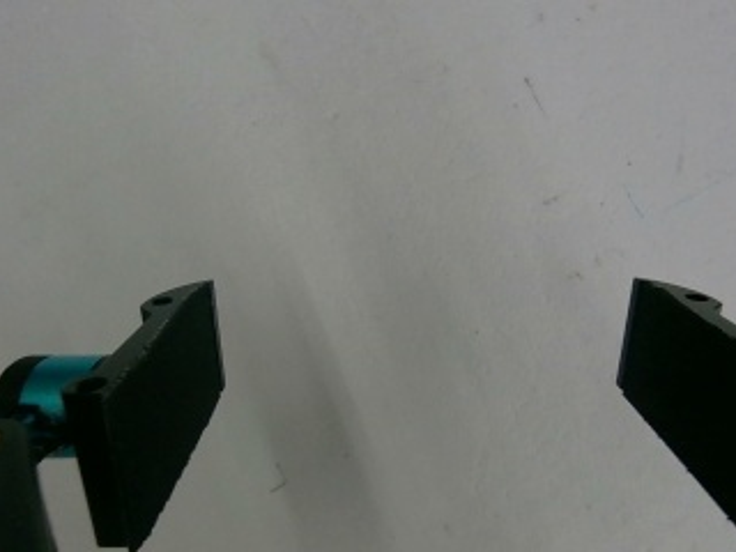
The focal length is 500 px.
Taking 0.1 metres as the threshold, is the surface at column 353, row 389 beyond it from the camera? yes
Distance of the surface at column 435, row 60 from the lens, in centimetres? Roughly 18.0 centimetres from the viewpoint.
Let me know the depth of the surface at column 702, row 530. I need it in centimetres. Estimated at 16.4 centimetres.
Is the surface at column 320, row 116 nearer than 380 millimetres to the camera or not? yes
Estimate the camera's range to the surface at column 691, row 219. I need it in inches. 7.1 inches, roughly.
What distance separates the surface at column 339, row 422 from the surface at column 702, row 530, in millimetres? ~126 millimetres
